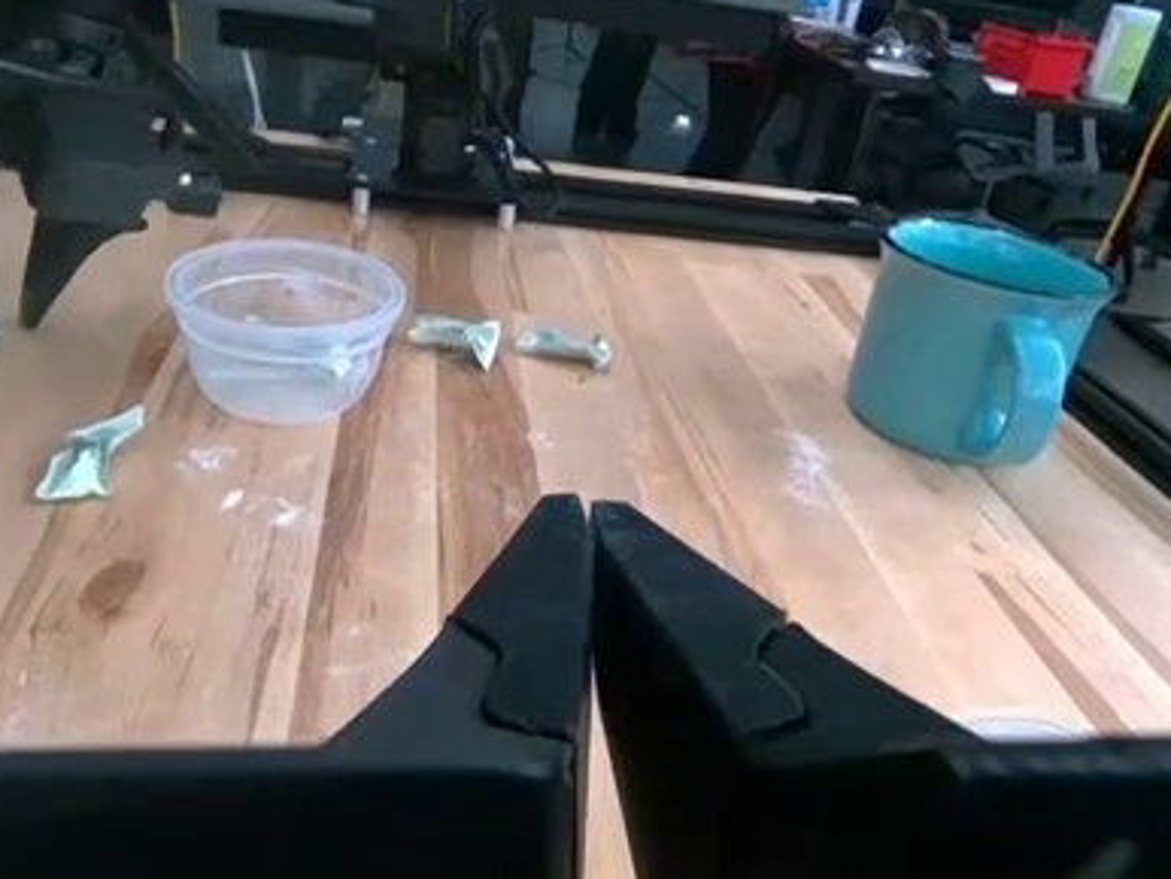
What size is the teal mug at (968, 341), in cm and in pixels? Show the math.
Physical size ≈ 9.5 cm
Opposite edges: (869, 305), (1065, 377)
Apparent size = √((1065 − 869)² + (377 − 305)²) = 209 px
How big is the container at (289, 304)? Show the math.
Physical size ≈ 8.8 cm
Opposite edges: (183, 331), (389, 331)
Apparent size = 389 − 183 = 206 px
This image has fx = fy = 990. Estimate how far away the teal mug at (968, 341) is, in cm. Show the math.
Depth = focal length × physical size ÷ apparent size = 990 × 9.5 ÷ 209 = 45.0 cm
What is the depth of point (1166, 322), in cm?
316.7
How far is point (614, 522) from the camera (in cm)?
9.8
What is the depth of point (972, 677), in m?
0.35
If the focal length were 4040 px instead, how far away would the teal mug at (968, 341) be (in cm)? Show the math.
Depth = focal length × physical size ÷ apparent size = 4040 × 9.5 ÷ 209 = 183.6 cm
